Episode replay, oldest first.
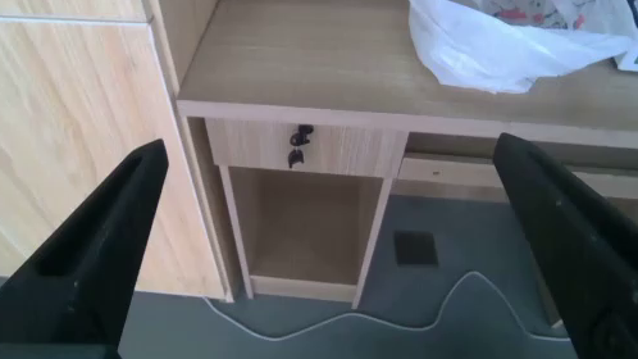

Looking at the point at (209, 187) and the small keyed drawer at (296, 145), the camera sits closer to the small keyed drawer at (296, 145).
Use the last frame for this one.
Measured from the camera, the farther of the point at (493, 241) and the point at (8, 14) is the point at (493, 241).
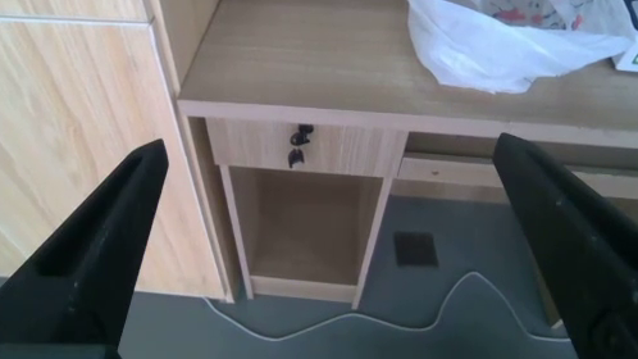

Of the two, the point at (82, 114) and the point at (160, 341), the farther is the point at (160, 341).
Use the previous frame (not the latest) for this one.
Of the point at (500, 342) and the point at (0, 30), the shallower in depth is the point at (0, 30).
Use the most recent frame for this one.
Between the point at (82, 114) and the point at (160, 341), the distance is 23.6 inches.
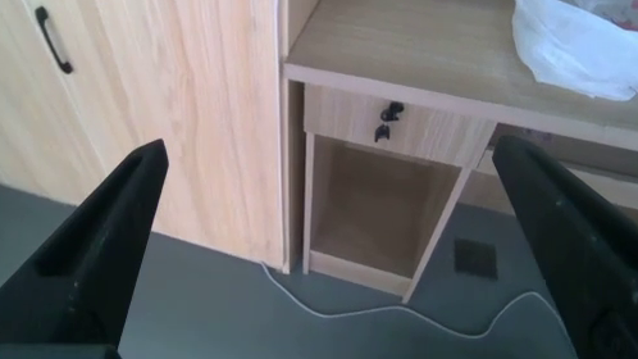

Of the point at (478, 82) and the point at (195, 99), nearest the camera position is the point at (478, 82).
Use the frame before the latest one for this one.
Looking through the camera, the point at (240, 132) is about 22.0 inches away.
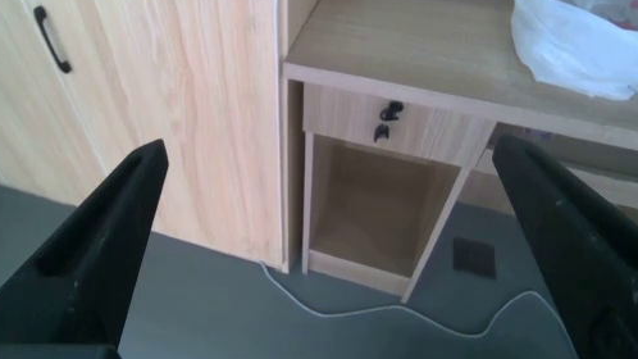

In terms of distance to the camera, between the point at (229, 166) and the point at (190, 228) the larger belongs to the point at (190, 228).
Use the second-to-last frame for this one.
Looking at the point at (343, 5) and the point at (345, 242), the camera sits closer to the point at (343, 5).
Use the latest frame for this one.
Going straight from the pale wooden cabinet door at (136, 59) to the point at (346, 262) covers 23.9 inches.
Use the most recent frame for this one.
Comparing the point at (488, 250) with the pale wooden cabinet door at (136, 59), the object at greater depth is the point at (488, 250).
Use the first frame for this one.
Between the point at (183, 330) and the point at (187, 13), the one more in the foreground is the point at (187, 13).
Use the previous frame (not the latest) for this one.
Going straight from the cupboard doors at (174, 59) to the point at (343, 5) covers 11.0 inches.
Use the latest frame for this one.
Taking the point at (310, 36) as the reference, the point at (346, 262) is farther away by 13.9 inches.
